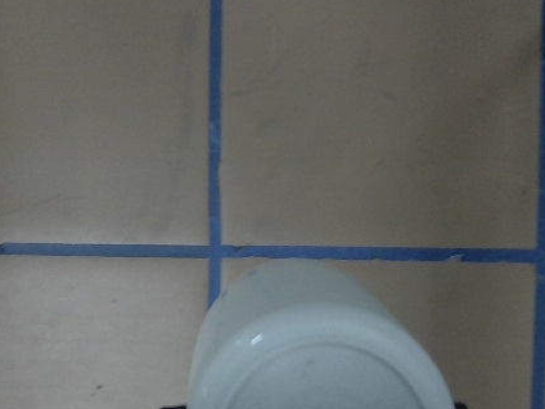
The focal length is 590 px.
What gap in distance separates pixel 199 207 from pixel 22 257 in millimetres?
156

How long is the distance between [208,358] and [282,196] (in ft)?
1.015

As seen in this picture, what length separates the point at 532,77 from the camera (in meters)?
0.418

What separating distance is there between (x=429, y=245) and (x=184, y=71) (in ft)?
0.745

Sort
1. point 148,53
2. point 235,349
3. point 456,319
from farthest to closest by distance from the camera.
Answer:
point 148,53 → point 456,319 → point 235,349

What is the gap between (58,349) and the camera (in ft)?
1.581

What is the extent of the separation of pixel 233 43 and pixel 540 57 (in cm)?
22.1

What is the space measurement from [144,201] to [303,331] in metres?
0.349

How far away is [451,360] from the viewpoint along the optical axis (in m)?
0.432

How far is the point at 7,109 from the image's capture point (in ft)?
1.593

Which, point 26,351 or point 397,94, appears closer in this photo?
point 397,94

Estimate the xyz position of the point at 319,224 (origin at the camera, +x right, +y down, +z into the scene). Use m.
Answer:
(0.035, 0.015, 0.446)

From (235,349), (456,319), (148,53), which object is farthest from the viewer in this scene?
(148,53)

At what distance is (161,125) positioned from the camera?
46.4 cm

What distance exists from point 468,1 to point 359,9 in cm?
7.7

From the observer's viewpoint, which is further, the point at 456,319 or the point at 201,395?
the point at 456,319

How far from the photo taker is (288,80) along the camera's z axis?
44.7cm

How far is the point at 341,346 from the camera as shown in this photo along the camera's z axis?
137 millimetres

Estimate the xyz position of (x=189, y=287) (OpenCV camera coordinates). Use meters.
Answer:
(-0.065, 0.065, 0.463)

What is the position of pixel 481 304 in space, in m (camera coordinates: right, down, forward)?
(0.151, 0.072, 0.428)

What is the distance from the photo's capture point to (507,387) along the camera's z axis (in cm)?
42.6

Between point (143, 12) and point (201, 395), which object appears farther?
point (143, 12)

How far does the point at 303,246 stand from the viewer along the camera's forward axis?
447mm
